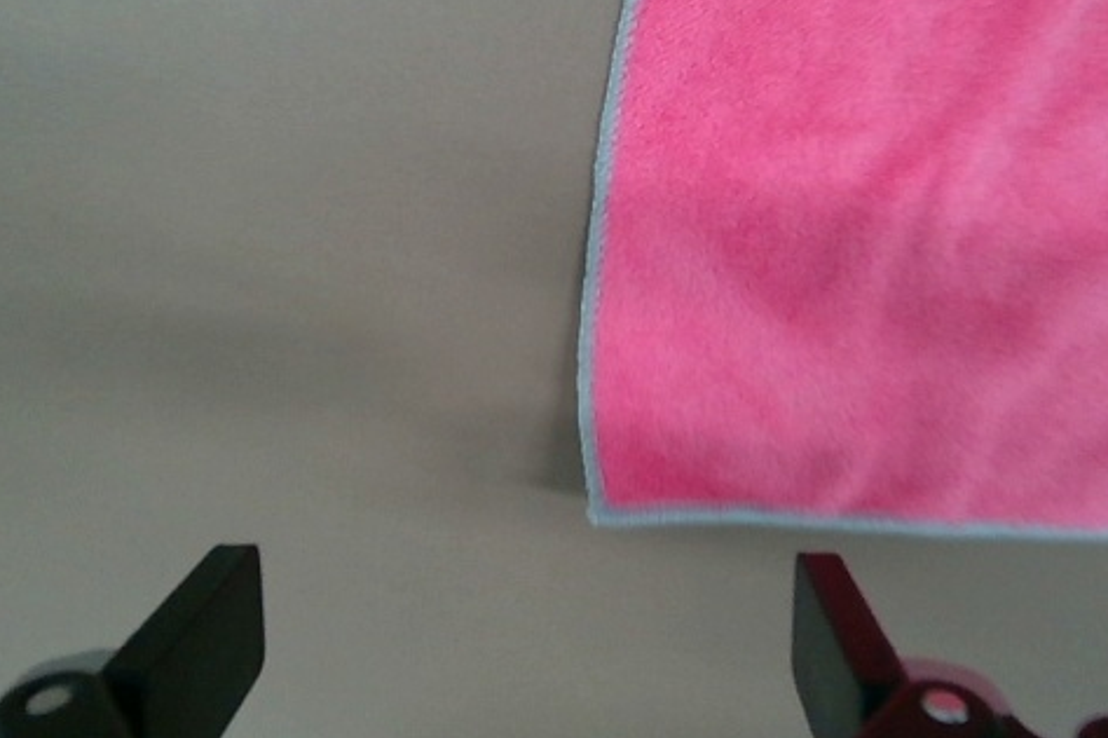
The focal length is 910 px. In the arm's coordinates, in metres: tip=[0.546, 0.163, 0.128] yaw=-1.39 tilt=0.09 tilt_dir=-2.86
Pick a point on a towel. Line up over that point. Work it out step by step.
Towel: at (973, 118)
Spot straight below the gripper: (554, 340)
Error right in the image ≈ 0.130 m
Error up in the image ≈ 0.070 m
Image right, in the arm's axes = (cos(yaw), sin(yaw)) = (cos(-1.39), sin(-1.39)) = (0.180, -0.984)
Image up, in the arm's axes = (-sin(yaw), cos(yaw)) = (0.984, 0.180)
Move = error right × image right + error up × image up = 0.130 × (0.180, -0.984) + 0.070 × (0.984, 0.180) = (0.092, -0.115) m
New position = tip + move = (0.546, 0.163) + (0.092, -0.115) = (0.638, 0.048) m
Distance to move = √(0.092² + (-0.115)²) = 0.147 m
Lined up to begin with (within 0.02 m)? 0.147 ≥ 0.02, so no
